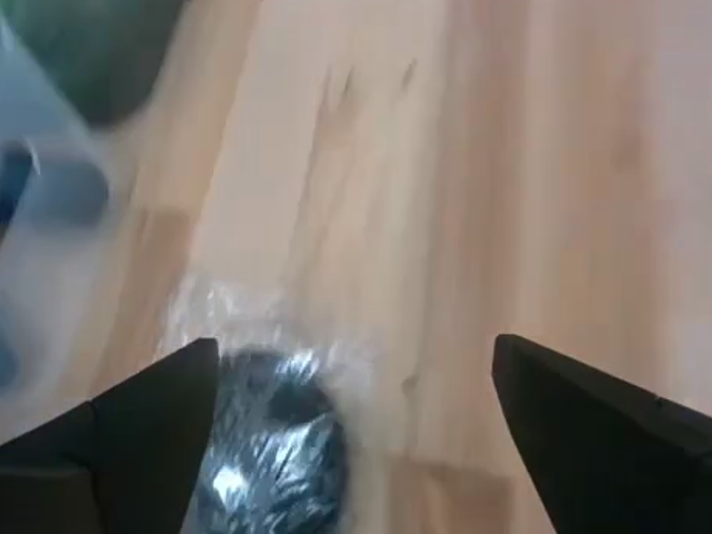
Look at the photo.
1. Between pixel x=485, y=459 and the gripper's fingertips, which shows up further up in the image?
The gripper's fingertips are further up in the image.
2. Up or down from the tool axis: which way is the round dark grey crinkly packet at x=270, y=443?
Shift down.
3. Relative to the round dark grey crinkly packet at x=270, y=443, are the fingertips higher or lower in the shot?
The fingertips are higher in the shot.
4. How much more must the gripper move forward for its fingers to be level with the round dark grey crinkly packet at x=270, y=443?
5 cm along the approach axis.
